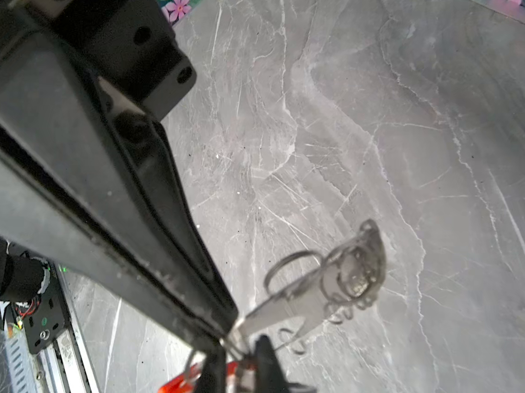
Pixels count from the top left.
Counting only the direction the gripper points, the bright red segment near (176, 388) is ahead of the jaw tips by 29 mm.
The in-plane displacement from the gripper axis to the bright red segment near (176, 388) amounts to 28 mm to the left and 67 mm down.
